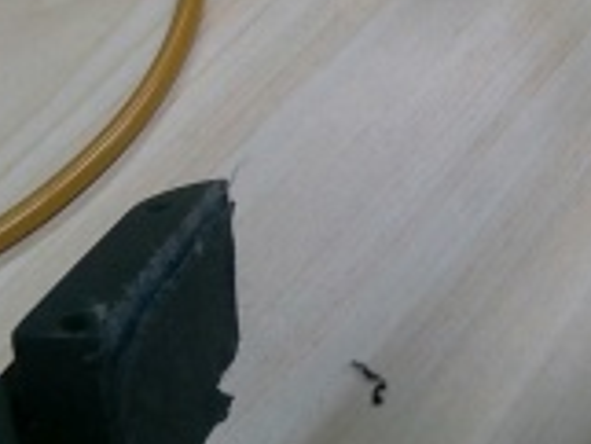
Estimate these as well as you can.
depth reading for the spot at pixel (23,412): 7.2 centimeters.
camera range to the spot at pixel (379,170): 15.2 centimeters.
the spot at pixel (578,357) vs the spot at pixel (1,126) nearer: The spot at pixel (578,357).
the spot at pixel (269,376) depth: 13.5 centimeters.
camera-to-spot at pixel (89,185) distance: 15.8 centimeters.
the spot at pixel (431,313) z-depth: 13.6 centimeters.
